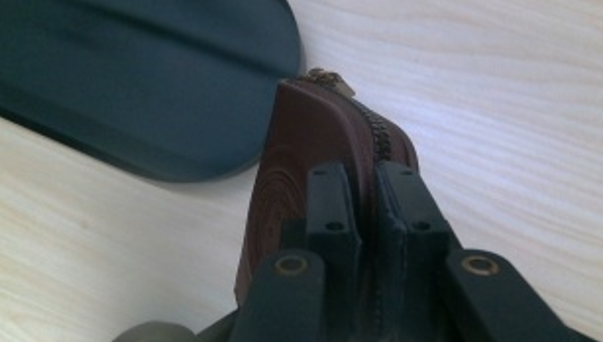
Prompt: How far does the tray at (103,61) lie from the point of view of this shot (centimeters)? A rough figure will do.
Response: Roughly 31cm

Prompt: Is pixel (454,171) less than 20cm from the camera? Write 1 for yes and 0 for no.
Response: 0

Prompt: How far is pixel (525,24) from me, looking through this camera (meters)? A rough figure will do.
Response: Roughly 0.27m

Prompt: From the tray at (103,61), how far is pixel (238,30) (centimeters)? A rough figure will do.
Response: Roughly 10cm

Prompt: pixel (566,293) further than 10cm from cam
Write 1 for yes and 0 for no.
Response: 1

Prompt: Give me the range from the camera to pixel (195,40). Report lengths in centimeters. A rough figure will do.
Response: Roughly 29cm

